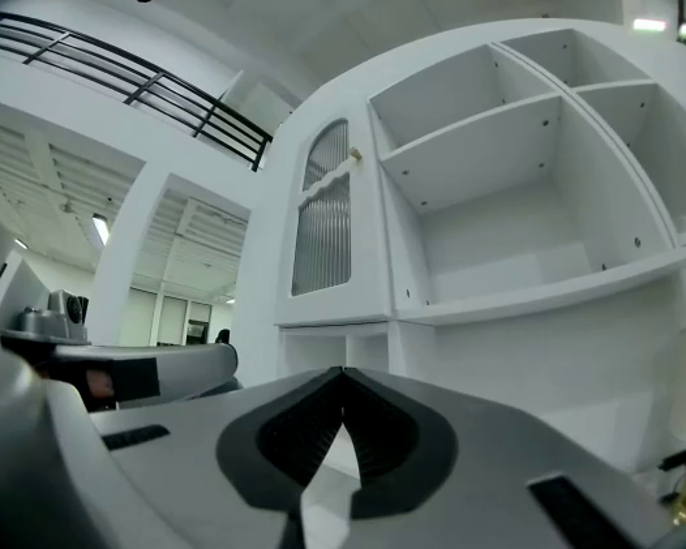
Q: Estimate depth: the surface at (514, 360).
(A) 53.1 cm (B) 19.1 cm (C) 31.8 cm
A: C
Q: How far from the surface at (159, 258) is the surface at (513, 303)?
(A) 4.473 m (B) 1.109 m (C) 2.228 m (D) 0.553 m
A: A
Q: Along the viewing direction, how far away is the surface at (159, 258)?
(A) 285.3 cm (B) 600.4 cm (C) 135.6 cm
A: A
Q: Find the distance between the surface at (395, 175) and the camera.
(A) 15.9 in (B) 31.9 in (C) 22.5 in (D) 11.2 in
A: A
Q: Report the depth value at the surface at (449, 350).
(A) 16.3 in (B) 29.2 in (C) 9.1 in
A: A
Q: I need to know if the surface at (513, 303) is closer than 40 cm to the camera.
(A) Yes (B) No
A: A
